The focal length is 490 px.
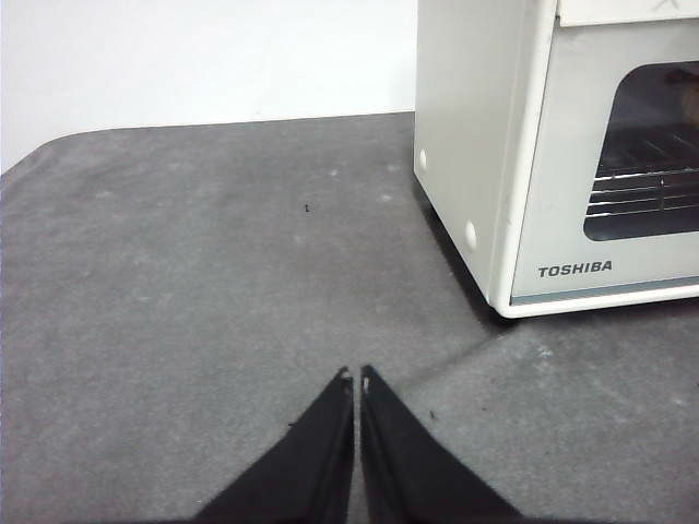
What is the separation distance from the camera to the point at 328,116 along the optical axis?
0.71 meters

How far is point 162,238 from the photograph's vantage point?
16.93 inches

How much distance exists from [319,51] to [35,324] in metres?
0.49

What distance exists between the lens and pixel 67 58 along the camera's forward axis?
0.64 metres

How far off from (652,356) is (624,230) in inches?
3.23

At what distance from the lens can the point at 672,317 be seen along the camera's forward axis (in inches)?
12.46

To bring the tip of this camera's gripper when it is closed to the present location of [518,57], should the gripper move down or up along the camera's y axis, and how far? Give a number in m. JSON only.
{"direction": "up", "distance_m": 0.115}

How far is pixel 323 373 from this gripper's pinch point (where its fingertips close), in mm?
161

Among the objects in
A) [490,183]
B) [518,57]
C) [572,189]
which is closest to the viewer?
[518,57]

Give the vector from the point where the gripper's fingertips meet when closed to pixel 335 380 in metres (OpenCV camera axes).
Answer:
(-0.005, 0.000, -0.019)

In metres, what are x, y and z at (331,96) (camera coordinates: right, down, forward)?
(-0.037, -0.233, 0.697)

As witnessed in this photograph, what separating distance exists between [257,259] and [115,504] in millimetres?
207

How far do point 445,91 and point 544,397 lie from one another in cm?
20.0

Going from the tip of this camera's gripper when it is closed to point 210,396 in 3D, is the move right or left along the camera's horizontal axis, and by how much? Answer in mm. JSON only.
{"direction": "left", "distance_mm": 82}

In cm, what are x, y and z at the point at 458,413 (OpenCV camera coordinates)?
(5.3, 7.9, 26.0)

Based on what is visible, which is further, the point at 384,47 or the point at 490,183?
the point at 384,47

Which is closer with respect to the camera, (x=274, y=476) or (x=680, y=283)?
(x=274, y=476)

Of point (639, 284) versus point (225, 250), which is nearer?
point (639, 284)

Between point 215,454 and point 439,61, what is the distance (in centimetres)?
27.5

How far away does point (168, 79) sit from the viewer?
66.7 cm

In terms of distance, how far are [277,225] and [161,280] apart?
112 millimetres

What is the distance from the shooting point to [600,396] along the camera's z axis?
266 millimetres

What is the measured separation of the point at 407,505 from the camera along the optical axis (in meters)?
0.07

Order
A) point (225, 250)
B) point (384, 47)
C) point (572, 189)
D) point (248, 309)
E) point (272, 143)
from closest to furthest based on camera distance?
1. point (572, 189)
2. point (248, 309)
3. point (225, 250)
4. point (272, 143)
5. point (384, 47)

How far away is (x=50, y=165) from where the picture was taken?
1.953ft

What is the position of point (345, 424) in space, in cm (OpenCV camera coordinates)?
(-0.2, 3.0, 9.2)

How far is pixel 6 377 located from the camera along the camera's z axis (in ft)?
0.97
